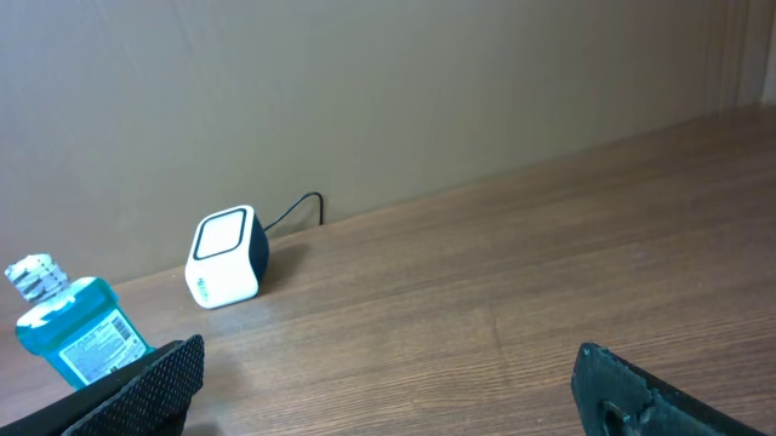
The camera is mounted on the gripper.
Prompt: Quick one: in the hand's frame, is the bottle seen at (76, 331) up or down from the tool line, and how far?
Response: down: 6.5 inches

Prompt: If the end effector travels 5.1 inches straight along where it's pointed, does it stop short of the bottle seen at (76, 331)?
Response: yes

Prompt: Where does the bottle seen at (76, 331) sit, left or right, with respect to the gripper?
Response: left

